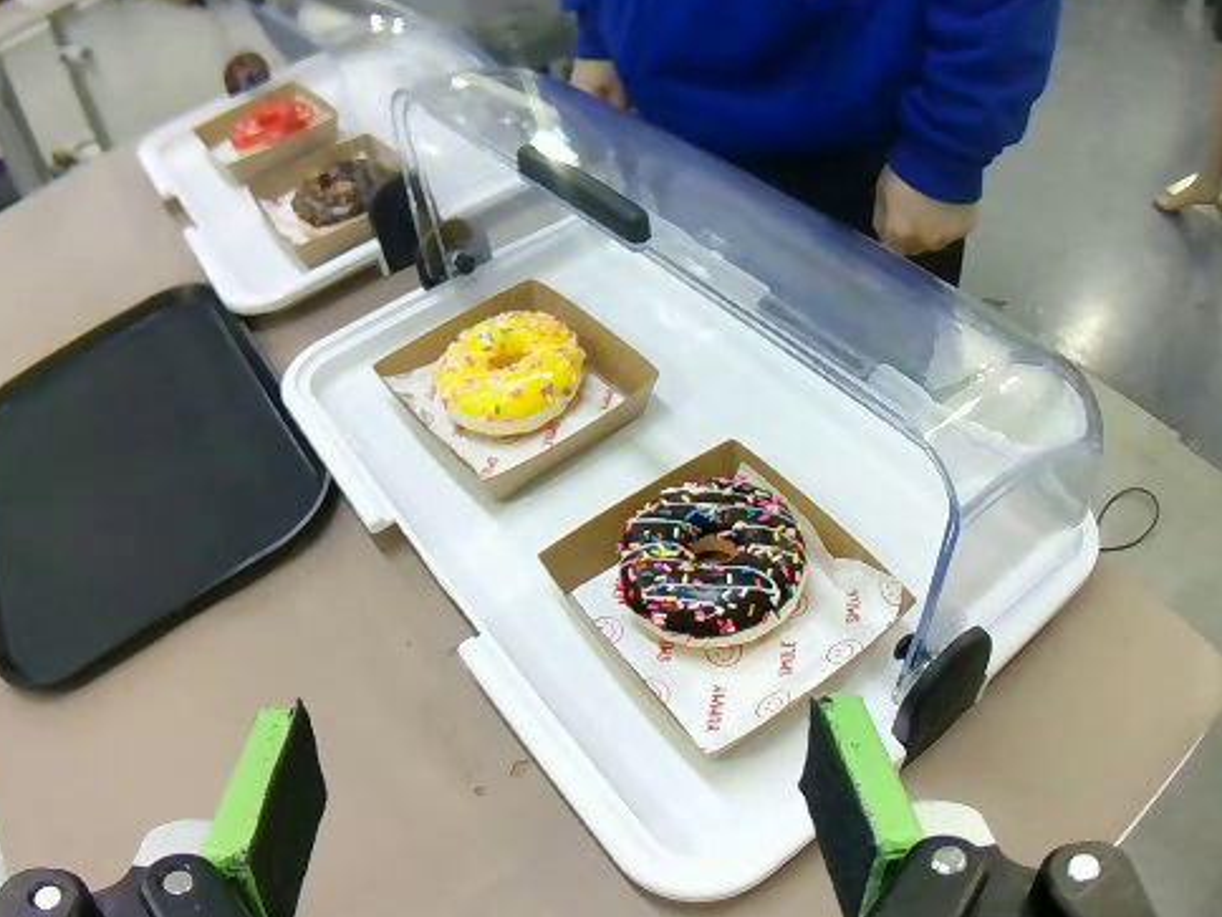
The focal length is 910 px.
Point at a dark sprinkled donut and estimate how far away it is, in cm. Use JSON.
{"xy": [710, 554], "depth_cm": 44.1}
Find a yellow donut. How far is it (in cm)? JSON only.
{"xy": [513, 370], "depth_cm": 55.5}
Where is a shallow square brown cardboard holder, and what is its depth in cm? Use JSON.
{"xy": [614, 362], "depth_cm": 56.3}
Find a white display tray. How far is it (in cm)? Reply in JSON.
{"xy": [695, 824], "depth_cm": 38.4}
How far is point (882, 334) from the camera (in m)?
0.334
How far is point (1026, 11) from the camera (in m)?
0.561
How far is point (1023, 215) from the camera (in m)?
2.048
